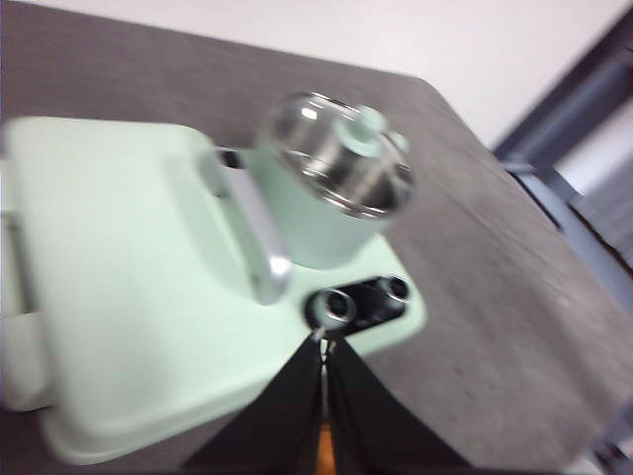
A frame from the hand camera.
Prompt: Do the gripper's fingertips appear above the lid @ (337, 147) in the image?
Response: No.

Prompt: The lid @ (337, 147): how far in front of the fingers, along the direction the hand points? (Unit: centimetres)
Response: It's 33.4 cm.

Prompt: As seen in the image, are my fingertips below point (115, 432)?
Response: No.

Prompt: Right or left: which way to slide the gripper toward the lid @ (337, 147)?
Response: Looks like right.

